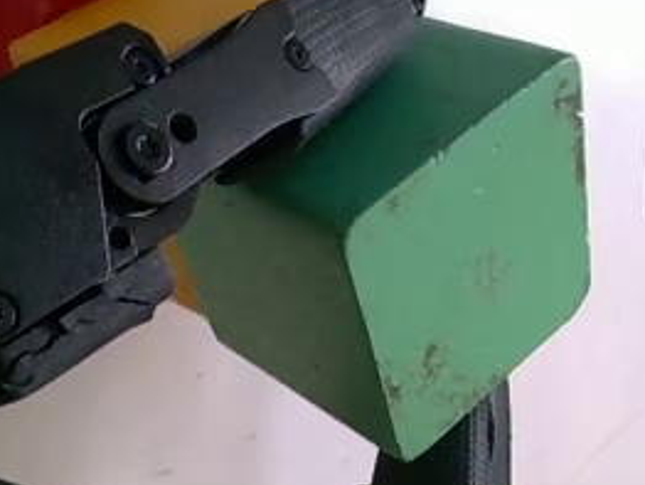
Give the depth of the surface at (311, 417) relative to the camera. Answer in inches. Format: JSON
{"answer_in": 14.0}

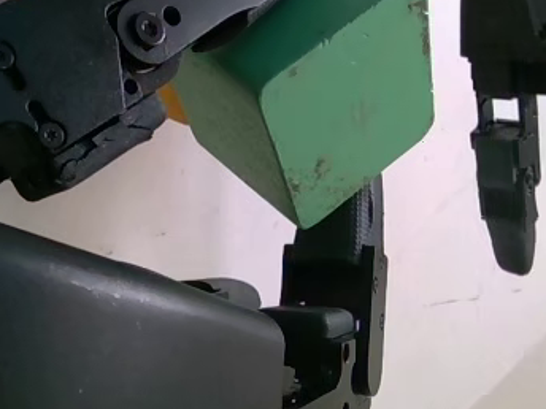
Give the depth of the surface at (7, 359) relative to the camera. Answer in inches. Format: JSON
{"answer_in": 2.4}

